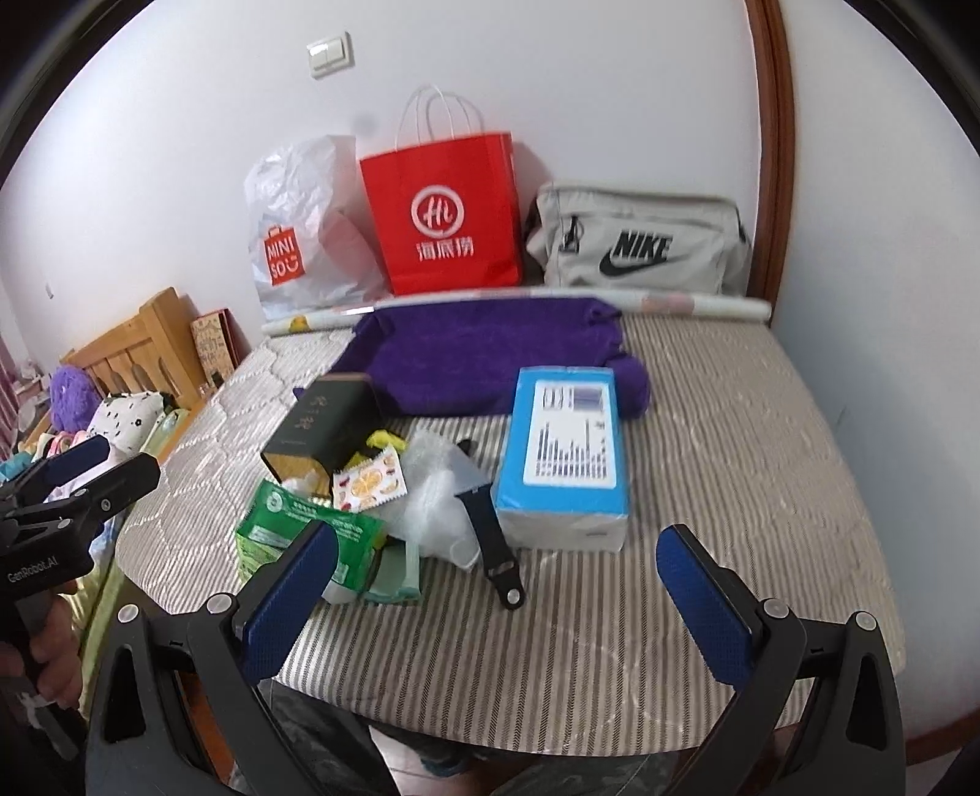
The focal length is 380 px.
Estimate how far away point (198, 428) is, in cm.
44.9
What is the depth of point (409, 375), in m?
0.458
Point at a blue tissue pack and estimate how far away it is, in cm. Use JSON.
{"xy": [563, 485], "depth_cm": 24.7}
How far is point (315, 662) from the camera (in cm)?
21.5
